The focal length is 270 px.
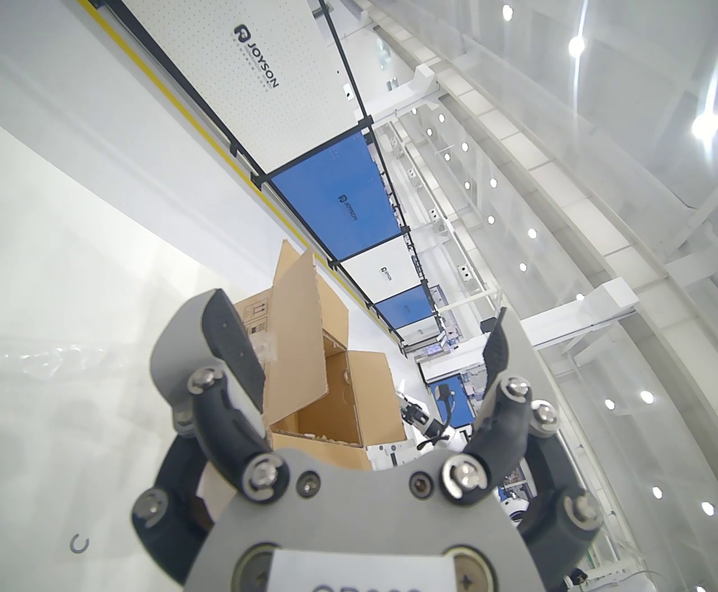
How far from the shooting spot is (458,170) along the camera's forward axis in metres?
7.473

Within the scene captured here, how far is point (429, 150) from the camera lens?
767.5 centimetres

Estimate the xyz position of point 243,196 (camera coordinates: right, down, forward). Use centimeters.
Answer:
(-100.0, -81.7, 216.1)

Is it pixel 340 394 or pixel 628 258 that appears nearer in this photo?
pixel 340 394

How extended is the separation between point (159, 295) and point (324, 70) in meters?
2.125

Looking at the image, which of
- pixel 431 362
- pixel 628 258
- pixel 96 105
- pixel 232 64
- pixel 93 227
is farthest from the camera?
pixel 431 362

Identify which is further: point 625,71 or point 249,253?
point 625,71

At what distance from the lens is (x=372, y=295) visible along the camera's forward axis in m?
4.528

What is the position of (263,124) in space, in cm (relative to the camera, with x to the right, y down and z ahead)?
(-80.2, -135.0, 205.0)

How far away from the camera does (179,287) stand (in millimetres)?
474

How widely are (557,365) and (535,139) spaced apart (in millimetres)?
5000

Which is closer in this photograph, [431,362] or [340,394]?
[340,394]

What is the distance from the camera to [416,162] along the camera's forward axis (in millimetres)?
7471

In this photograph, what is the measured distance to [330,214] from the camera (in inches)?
116.60

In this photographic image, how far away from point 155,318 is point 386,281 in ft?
12.865

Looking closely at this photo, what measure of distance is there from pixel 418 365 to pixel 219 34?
633.8cm

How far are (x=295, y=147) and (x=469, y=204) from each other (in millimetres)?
6339

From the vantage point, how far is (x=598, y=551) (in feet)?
16.643

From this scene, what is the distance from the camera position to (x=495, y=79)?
5486 millimetres

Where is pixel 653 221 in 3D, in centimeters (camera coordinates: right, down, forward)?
(457.0, -119.4, 391.4)

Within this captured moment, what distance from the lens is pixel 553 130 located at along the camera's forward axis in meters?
4.880

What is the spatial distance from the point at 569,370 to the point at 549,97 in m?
5.659

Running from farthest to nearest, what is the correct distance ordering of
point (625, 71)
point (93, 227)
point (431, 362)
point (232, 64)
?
point (431, 362) → point (625, 71) → point (232, 64) → point (93, 227)
